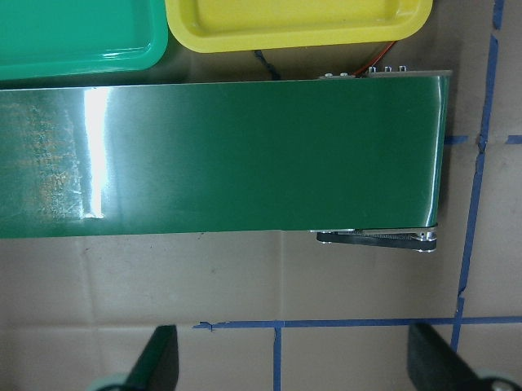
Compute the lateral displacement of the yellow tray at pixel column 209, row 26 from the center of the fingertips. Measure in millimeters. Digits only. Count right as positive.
-70
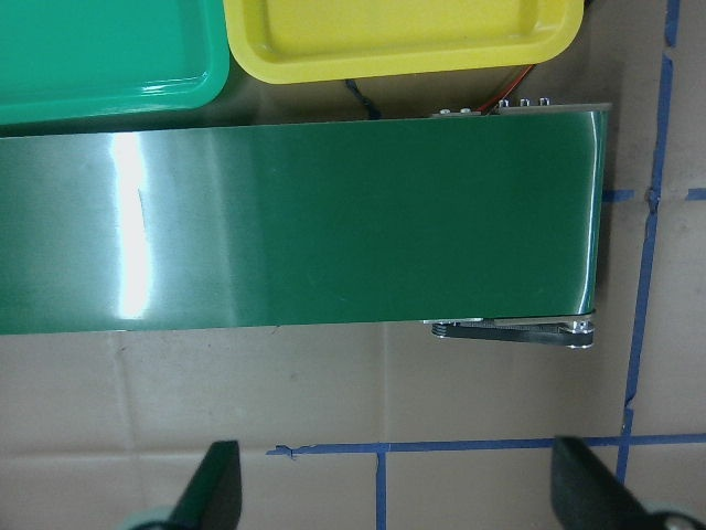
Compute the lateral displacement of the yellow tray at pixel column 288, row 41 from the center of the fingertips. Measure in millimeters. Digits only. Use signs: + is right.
-66
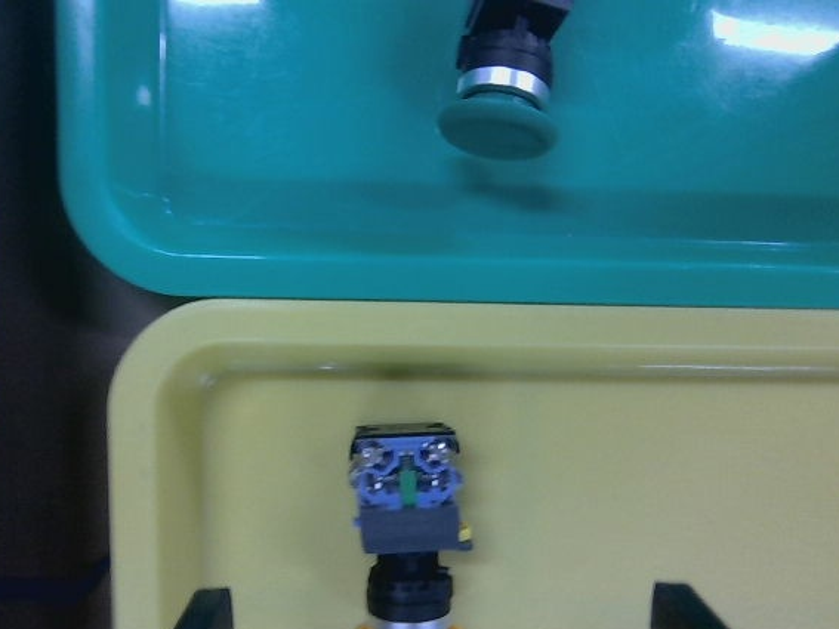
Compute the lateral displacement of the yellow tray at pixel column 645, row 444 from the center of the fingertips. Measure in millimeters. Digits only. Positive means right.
+83
